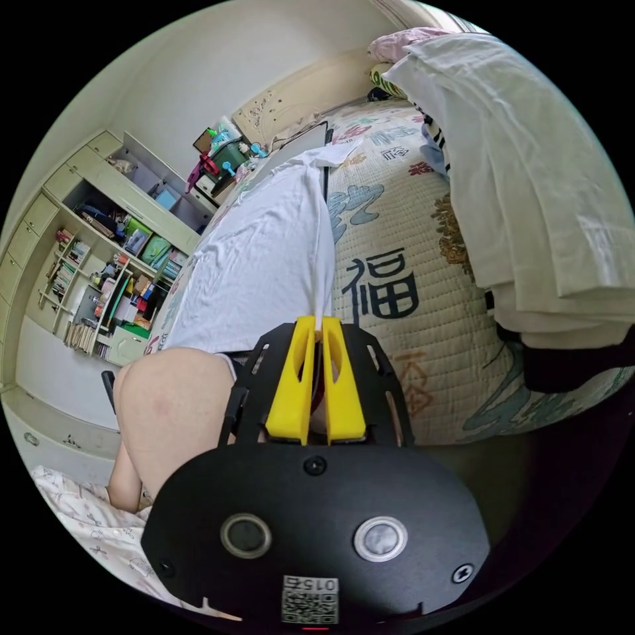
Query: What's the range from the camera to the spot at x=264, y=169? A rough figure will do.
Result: Seen from the camera, the spot at x=264, y=169 lies at a depth of 149cm.
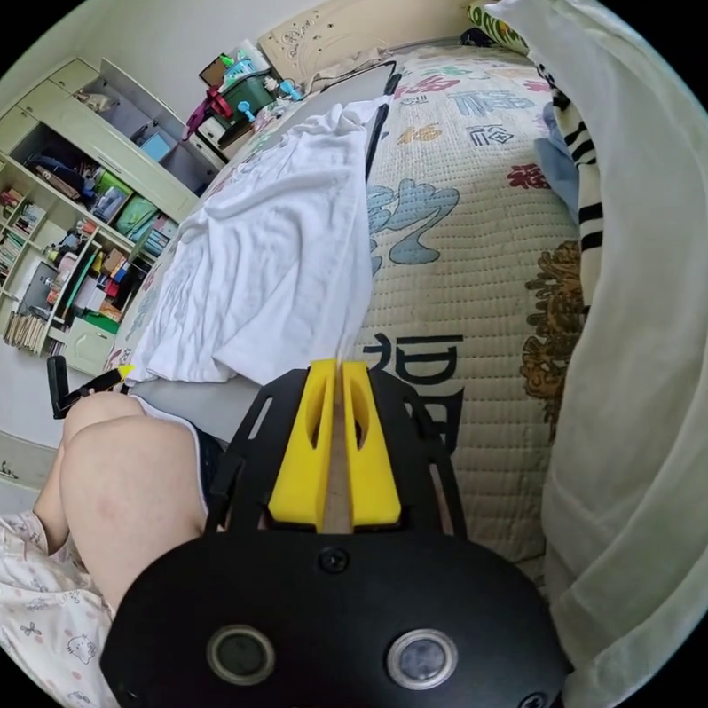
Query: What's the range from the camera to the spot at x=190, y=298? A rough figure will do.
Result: Seen from the camera, the spot at x=190, y=298 lies at a depth of 63cm.
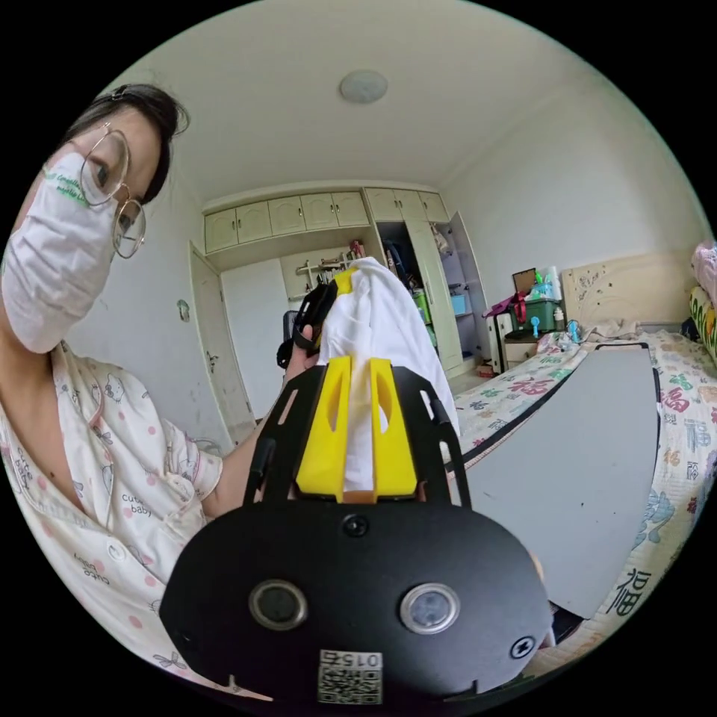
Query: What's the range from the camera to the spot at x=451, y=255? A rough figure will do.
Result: Seen from the camera, the spot at x=451, y=255 lies at a depth of 515cm.
